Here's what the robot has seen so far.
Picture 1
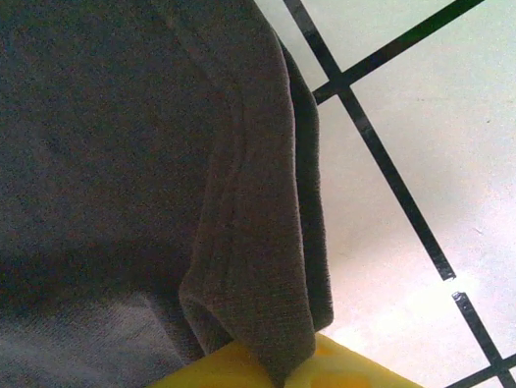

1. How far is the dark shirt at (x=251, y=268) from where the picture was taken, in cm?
8.4 cm
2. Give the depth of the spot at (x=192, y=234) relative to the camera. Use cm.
11.2 cm
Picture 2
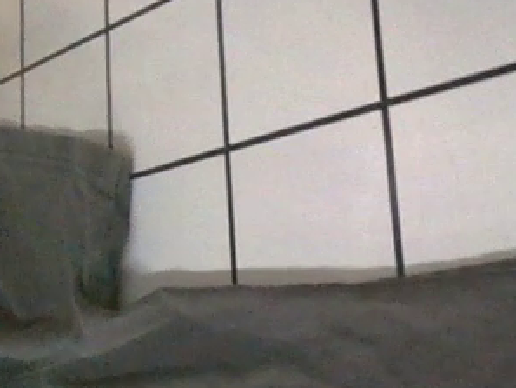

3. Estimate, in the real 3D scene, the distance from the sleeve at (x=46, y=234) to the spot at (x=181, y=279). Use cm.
13.5 cm
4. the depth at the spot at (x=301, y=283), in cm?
32.8 cm
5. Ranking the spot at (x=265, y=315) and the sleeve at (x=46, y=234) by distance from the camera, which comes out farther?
The sleeve at (x=46, y=234)
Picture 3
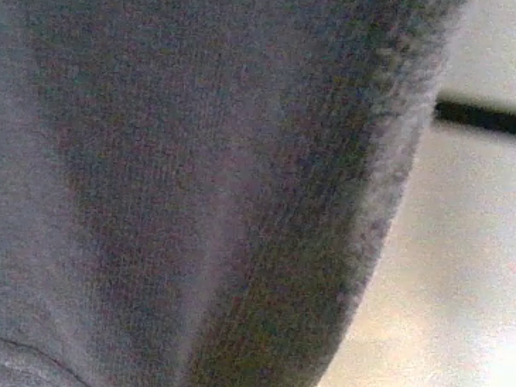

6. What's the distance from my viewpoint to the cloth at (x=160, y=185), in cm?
8.9 cm
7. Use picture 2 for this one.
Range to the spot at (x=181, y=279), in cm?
38.6 cm
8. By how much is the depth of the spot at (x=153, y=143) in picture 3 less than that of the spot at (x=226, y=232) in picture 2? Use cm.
28.0 cm
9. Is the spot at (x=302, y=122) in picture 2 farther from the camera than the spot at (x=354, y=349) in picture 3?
Yes
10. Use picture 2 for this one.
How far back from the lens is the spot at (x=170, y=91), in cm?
40.7 cm
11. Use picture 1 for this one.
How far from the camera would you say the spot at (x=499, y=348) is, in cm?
11.4 cm
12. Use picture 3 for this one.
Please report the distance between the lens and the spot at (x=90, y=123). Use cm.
8.7 cm
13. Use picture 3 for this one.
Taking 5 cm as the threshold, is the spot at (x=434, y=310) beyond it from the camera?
Yes
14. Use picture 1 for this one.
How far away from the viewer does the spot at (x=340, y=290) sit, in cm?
11.6 cm
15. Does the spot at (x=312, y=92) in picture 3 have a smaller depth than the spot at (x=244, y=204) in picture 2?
Yes
